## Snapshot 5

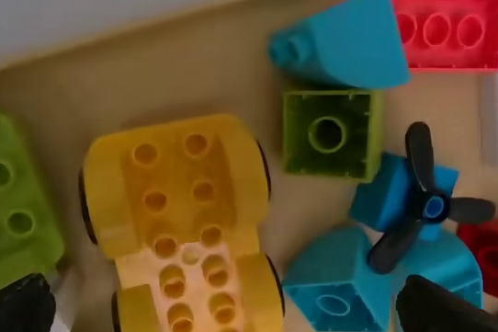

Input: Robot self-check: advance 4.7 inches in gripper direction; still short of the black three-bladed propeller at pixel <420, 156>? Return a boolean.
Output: false
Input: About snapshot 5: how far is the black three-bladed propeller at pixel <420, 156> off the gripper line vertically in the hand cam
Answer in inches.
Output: up 0.6 inches
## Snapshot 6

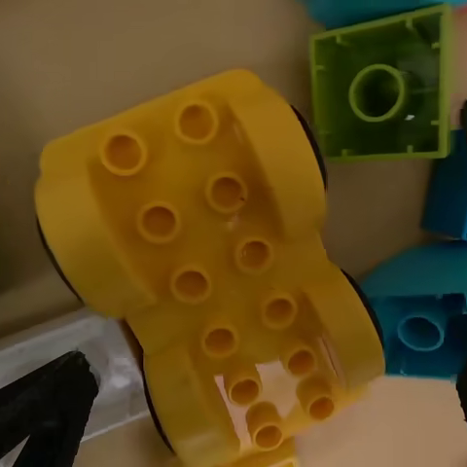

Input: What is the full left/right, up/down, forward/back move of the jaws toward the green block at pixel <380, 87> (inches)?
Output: right 1.1 inches, up 2.5 inches and forward 1.3 inches
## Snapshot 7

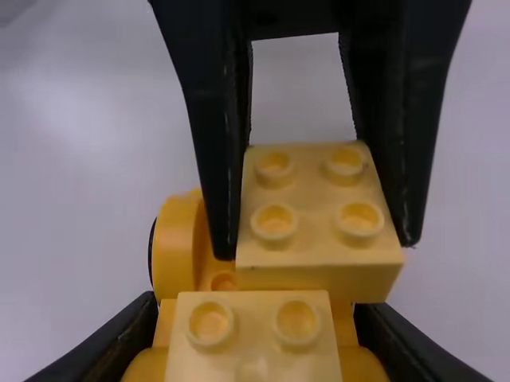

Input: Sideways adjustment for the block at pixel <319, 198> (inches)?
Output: right 0.5 inches
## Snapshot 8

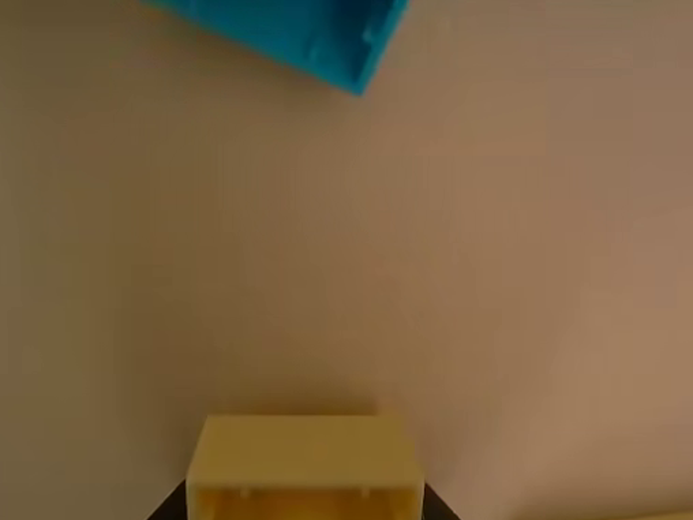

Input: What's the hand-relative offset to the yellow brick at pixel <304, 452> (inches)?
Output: right 0.0 inches, up 0.8 inches and back 0.3 inches
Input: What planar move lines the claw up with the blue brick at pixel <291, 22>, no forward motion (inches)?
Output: left 0.0 inches and up 3.0 inches
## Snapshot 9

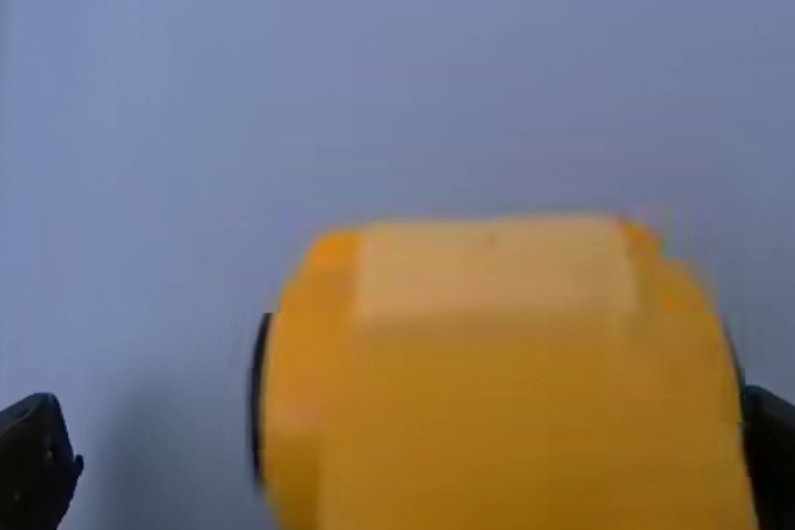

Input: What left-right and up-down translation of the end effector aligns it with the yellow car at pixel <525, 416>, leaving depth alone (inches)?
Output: right 0.5 inches and up 0.8 inches
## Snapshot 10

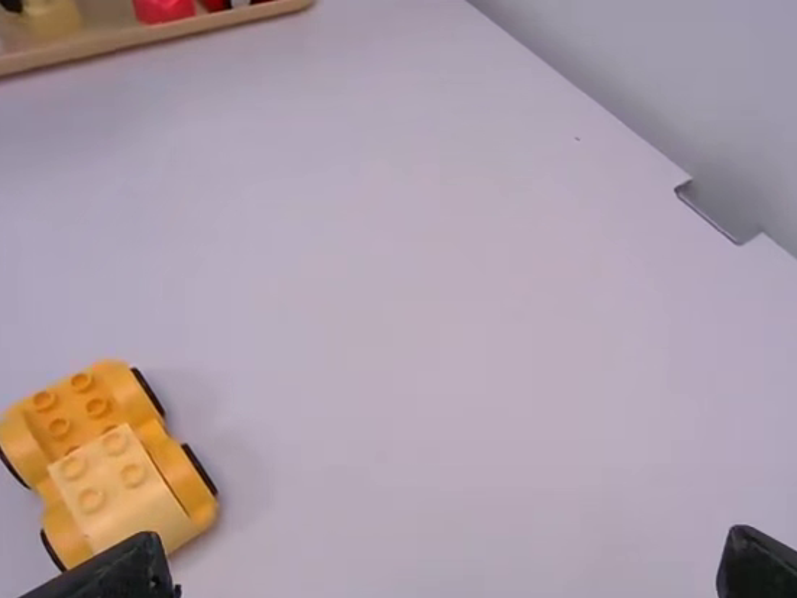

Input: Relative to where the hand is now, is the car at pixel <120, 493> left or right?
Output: left
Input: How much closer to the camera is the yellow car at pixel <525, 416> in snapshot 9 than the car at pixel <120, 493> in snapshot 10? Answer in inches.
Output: 5.6 inches
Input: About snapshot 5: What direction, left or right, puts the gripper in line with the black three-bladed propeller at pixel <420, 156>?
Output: right
